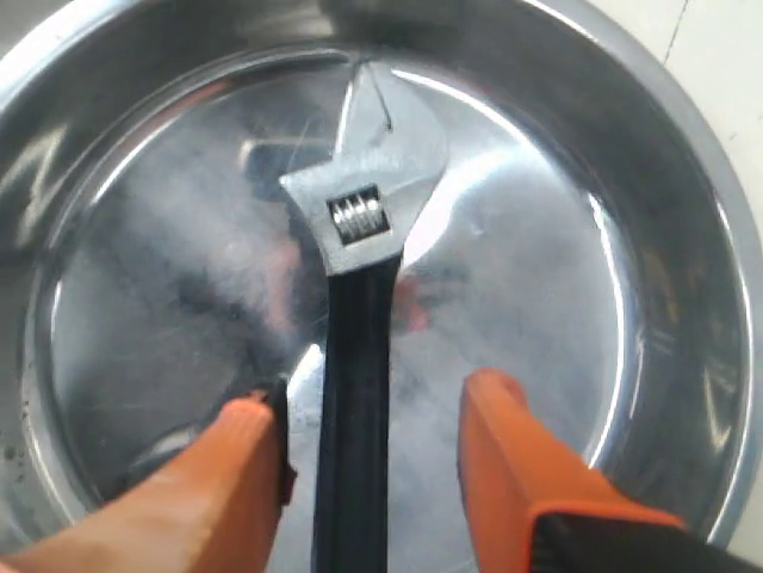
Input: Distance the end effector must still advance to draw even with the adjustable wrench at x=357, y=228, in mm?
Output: 67 mm
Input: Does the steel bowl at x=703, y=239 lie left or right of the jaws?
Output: right
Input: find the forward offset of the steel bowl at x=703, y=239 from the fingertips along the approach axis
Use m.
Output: 0.050 m
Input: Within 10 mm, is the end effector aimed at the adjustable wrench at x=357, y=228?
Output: no
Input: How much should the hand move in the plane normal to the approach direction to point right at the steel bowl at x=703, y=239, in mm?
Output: right: 89 mm / up: 22 mm
